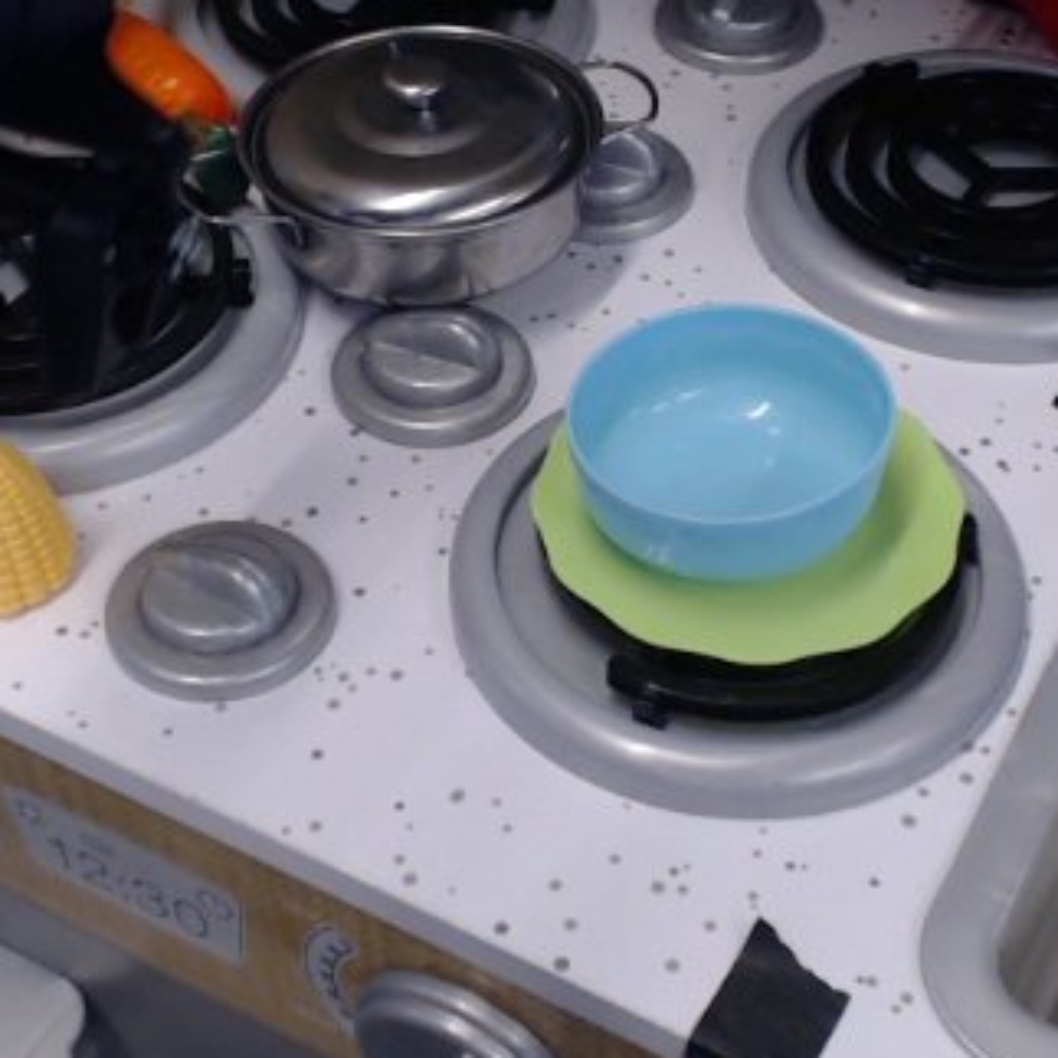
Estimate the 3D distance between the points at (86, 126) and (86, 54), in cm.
2.5
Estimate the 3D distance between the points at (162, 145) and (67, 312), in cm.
4.4
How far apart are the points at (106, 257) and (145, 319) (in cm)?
4.0
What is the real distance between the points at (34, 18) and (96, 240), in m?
0.044
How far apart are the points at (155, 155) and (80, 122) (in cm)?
1.7
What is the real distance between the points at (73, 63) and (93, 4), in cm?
1.5
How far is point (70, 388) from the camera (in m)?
0.409
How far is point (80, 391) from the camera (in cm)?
40.9
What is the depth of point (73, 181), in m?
0.389
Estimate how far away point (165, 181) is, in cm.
37.7
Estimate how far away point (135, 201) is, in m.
0.384
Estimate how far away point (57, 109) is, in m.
0.375
